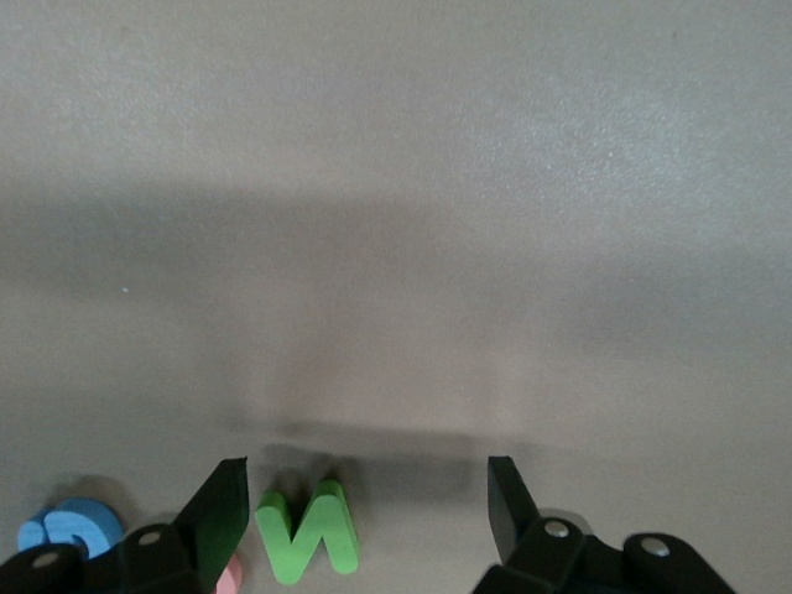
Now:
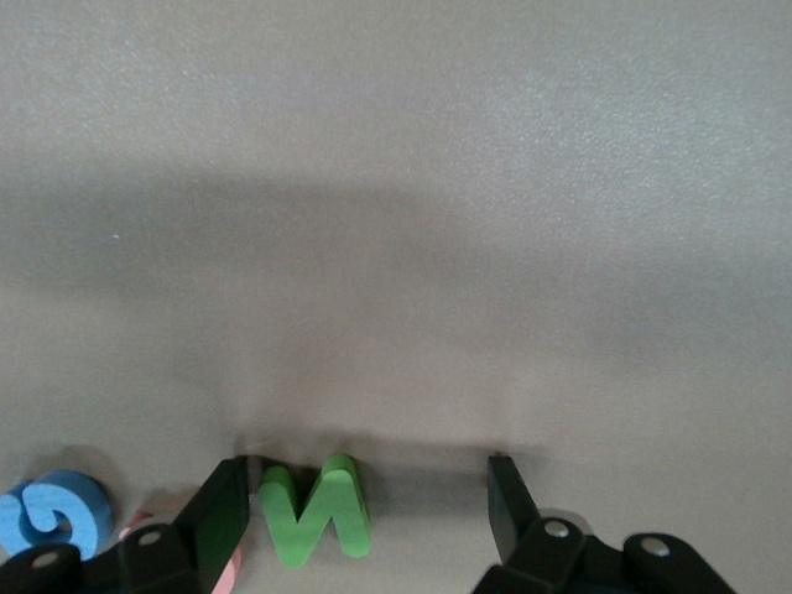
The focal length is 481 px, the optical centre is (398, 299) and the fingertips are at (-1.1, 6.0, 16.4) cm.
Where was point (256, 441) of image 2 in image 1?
[256, 458]
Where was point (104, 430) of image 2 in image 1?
[116, 456]
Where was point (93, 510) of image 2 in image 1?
[107, 534]
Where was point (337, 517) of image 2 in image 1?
[327, 538]
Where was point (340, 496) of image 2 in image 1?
[330, 518]
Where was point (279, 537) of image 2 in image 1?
[275, 556]
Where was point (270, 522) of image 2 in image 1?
[267, 543]
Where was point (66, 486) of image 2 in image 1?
[83, 513]
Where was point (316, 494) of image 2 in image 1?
[308, 516]
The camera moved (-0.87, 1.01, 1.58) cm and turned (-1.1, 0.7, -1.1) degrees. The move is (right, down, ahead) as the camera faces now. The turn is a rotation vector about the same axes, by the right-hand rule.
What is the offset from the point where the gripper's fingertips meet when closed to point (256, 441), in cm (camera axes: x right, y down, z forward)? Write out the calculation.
Match in image 1: (256, 458)
Lens distortion: small, but the point shifts too little to triangulate reliably
Depth by eye ≈ 14.9 cm
Right of the camera = (x − centre x) × depth / focal length = (256 − 398) × 14.9 / 481 = -4.4 cm
Down from the camera = (y − centre y) × depth / focal length = (441 − 299) × 14.9 / 481 = 4.4 cm
From the fingertips = (right, down, depth) − fingertips = (-4.4, 4.4, 14.9) − (-1.1, 6.0, 16.4) = (-3.3, -1.6, -1.5) cm
Would the fingertips close on that exact spot? maybe
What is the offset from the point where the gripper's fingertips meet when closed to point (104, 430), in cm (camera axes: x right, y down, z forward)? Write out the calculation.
Match in image 1: (116, 456)
Lens distortion: small, but the point shifts too little to triangulate reliably
Depth by eye ≈ 14.8 cm
Right of the camera ≈ -9.2 cm
Down from the camera ≈ 4.1 cm
From the fingertips = (right, down, depth) − fingertips = (-9.2, 4.1, 14.8) − (-1.1, 6.0, 16.4) = (-8.1, -1.9, -1.6) cm
Would the fingertips close on that exact spot? no
